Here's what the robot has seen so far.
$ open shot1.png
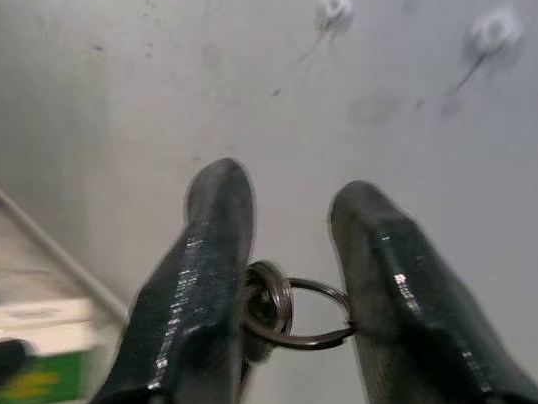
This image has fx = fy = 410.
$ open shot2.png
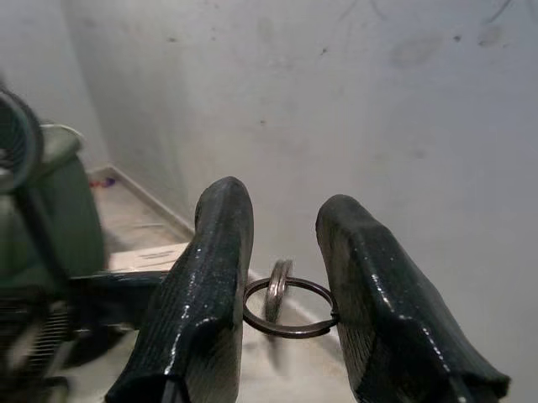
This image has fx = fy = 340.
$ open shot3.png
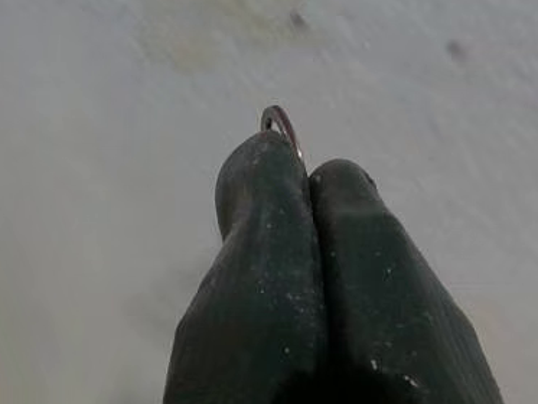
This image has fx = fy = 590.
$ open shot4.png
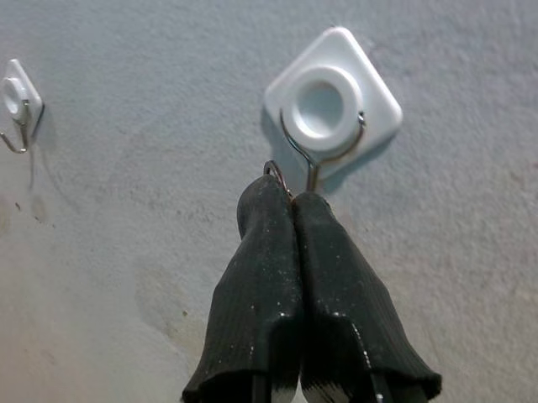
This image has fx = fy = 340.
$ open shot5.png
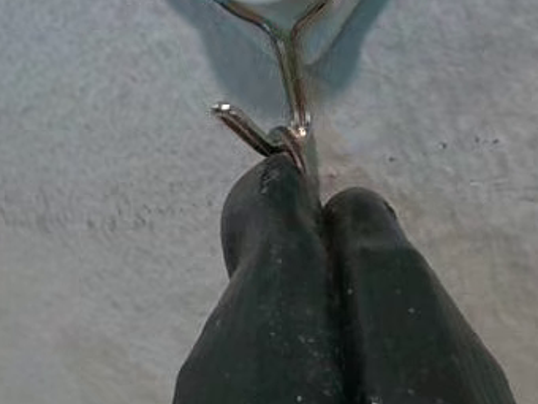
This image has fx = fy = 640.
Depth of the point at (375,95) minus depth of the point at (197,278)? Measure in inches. -2.0
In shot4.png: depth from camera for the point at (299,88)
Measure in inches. 4.7
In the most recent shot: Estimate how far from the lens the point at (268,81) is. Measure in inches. 4.6
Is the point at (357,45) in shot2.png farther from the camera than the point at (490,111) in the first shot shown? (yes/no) yes
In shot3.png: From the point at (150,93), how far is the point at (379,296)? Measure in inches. 7.9
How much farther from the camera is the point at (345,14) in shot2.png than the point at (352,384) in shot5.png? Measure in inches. 20.9
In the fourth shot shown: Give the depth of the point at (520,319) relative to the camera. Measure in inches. 4.2
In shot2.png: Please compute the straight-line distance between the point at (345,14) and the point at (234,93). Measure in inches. 14.4
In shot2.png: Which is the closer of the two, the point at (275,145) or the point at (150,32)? point at (275,145)
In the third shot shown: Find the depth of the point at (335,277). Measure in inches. 2.7
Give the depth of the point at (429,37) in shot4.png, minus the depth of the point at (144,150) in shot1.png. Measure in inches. -32.6
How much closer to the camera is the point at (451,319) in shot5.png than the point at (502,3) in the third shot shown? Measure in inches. 3.4
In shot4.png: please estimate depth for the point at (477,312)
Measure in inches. 4.4
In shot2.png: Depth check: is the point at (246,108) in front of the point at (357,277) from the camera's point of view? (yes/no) no
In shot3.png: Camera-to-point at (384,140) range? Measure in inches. 7.9
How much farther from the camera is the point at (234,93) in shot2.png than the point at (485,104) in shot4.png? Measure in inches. 30.8
